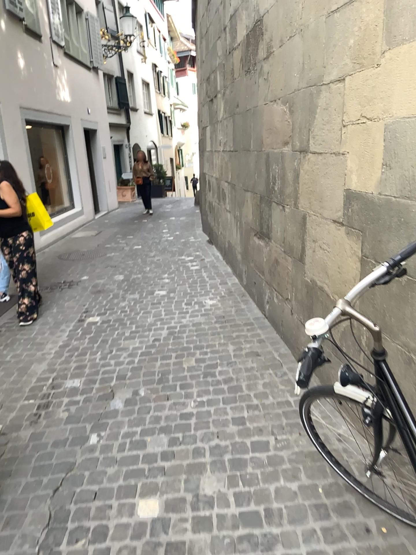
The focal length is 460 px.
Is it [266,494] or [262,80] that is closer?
[266,494]

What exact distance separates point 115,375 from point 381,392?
86.7 inches

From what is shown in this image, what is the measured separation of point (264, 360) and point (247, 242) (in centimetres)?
153

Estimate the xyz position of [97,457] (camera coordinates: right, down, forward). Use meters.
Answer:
(-0.56, 0.95, 2.36)

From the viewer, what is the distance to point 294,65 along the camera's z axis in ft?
9.21

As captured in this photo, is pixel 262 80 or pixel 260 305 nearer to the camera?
pixel 262 80

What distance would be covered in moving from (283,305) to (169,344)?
3.09 feet

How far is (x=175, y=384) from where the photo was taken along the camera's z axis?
3.00 metres

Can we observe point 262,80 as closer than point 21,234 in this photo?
Yes

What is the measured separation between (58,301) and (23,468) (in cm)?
270

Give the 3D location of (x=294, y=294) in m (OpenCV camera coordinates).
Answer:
(0.59, 0.16, 3.11)

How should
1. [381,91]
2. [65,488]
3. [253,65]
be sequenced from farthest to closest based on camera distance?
[253,65] > [65,488] > [381,91]

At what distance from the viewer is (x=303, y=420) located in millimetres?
1812

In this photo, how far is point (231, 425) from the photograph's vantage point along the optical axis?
2514 millimetres

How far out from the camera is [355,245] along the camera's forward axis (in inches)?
85.7

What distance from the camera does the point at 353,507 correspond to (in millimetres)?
1870

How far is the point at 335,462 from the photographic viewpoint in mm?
1924

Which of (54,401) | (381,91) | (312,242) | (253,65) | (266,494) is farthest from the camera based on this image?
(253,65)

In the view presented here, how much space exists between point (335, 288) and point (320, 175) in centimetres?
63

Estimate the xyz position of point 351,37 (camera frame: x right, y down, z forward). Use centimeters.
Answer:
(65, -106, 210)

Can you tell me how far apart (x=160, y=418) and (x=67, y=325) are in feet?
6.28

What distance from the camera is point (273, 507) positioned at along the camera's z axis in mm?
1934

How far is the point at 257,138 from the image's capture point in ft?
12.4
